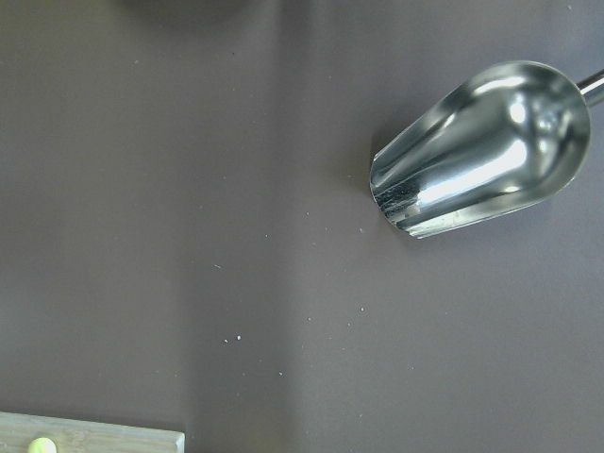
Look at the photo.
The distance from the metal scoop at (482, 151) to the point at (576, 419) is 9 inches.
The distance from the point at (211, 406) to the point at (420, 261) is 8 inches.
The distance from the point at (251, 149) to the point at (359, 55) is 4 inches.
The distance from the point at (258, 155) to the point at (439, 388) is 9 inches.
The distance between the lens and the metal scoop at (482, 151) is 12 inches.
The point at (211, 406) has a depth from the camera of 14 inches.
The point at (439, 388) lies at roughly 14 inches from the camera.
